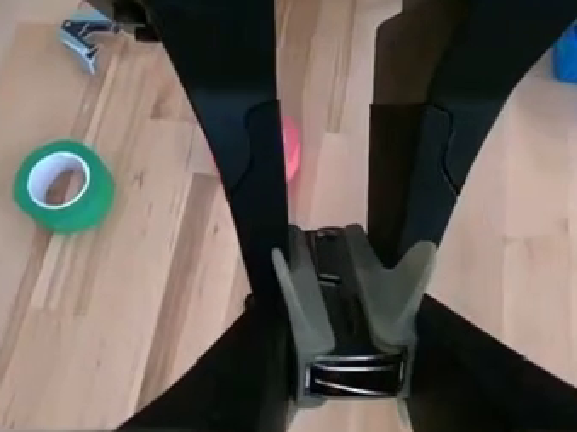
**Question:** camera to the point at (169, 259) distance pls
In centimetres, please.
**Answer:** 38.2 cm

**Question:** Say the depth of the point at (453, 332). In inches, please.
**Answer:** 3.3 in

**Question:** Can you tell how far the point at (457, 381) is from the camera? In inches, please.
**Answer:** 2.9 in

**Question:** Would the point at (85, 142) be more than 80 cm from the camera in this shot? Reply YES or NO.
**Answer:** NO

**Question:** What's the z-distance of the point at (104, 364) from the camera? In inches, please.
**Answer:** 14.1 in

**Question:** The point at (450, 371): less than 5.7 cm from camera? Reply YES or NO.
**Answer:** NO

